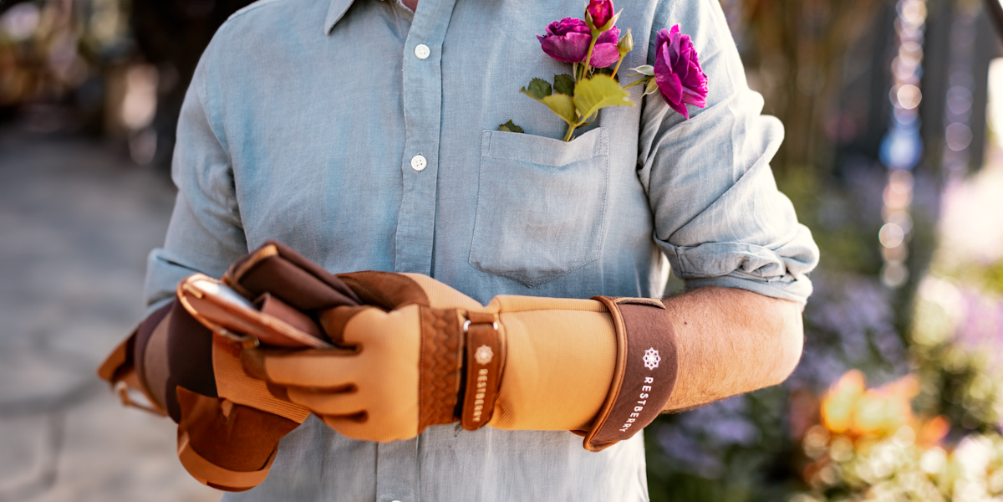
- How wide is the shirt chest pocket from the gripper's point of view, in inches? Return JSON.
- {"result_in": 5.0}
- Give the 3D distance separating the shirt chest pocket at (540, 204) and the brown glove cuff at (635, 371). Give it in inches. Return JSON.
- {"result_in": 7.2}
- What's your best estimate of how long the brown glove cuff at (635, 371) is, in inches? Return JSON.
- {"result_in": 5.0}
